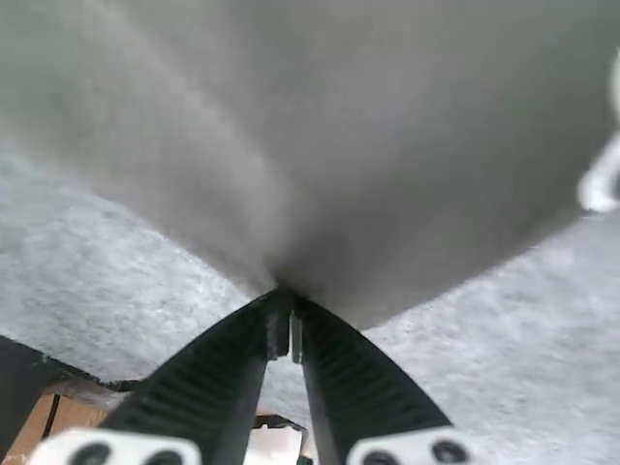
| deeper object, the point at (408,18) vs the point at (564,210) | the point at (564,210) |
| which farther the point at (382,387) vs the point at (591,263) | the point at (591,263) |
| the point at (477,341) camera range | 0.17 m |
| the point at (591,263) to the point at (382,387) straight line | 0.09 m |
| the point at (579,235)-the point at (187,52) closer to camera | the point at (187,52) |
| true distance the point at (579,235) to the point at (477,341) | 0.06 m |
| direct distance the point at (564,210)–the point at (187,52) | 0.11 m |
